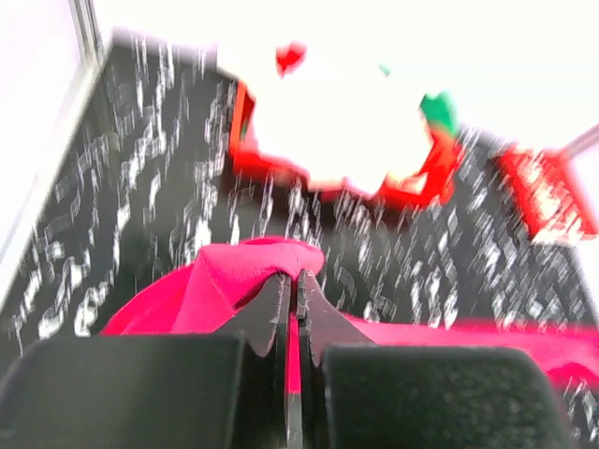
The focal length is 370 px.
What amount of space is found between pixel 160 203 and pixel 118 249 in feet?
0.32

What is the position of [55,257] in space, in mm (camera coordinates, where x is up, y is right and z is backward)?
(-42, -346, -510)

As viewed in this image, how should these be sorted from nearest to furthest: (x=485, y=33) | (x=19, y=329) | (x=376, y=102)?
1. (x=19, y=329)
2. (x=376, y=102)
3. (x=485, y=33)

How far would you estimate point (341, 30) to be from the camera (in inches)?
28.15

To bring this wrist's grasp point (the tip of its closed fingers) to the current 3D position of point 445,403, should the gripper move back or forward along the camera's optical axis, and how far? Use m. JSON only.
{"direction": "back", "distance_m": 0.117}

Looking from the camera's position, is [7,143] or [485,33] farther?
[485,33]

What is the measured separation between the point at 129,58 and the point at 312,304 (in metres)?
0.77

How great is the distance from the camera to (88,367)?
3.2cm

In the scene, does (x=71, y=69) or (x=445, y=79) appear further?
(x=445, y=79)

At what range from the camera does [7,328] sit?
0.46m

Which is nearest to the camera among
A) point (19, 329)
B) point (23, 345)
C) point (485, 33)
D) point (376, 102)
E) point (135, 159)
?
point (23, 345)

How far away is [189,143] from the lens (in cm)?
66.1

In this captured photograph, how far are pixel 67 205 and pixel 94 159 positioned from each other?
90 mm

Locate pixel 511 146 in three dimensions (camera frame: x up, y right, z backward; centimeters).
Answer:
(21.7, 55.9, -95.9)

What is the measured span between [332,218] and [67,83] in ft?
1.74

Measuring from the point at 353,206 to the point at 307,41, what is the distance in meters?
0.35

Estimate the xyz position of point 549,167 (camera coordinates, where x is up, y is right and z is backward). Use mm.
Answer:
(155, 643, -931)

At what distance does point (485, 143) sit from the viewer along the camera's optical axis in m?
0.94

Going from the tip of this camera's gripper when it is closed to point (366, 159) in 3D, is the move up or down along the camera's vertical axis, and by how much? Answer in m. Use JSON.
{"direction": "up", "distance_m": 0.138}

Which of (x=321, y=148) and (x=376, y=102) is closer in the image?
(x=321, y=148)

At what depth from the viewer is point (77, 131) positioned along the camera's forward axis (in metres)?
0.60

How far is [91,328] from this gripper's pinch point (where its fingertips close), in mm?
454

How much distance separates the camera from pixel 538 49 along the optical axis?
0.74 metres

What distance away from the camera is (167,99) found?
687 mm

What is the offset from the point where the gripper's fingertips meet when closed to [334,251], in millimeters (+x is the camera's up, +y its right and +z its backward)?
(-22, 62, -508)

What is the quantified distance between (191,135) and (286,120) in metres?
0.18

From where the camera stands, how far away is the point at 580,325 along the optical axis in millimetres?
768
